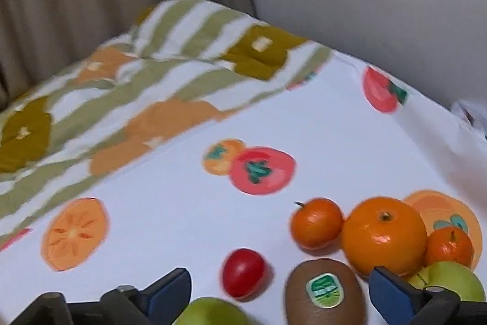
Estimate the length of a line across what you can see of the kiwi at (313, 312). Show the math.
Physical span ≈ 4.9 cm
Opposite edges: (284, 315), (366, 307)
Apparent span = √((366 − 284)² + (315 − 307)²) = 82 px
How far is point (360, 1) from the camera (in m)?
0.819
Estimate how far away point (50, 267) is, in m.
0.265
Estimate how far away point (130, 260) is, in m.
0.263
